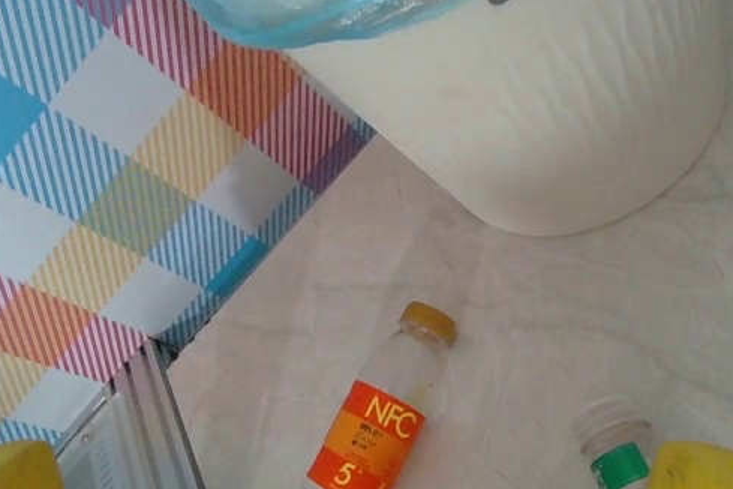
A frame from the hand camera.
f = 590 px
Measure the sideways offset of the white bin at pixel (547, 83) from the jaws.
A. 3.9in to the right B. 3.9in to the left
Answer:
A
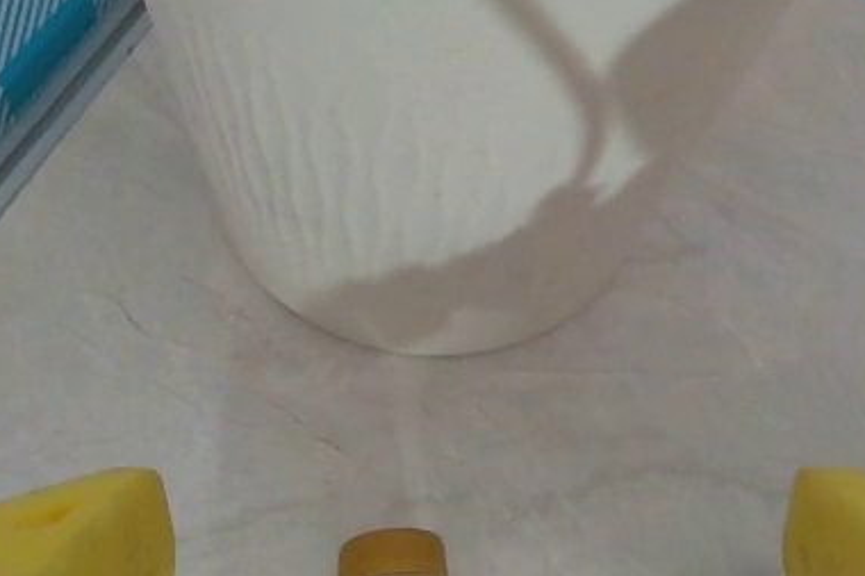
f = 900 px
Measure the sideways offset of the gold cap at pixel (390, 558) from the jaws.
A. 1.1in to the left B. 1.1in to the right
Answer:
A
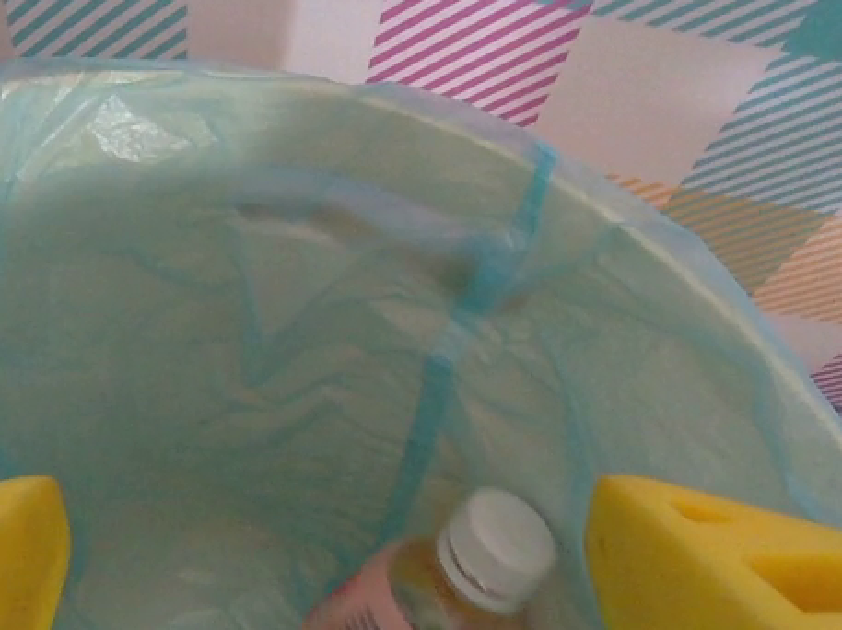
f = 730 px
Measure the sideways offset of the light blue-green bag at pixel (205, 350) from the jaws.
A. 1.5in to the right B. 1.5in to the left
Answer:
B
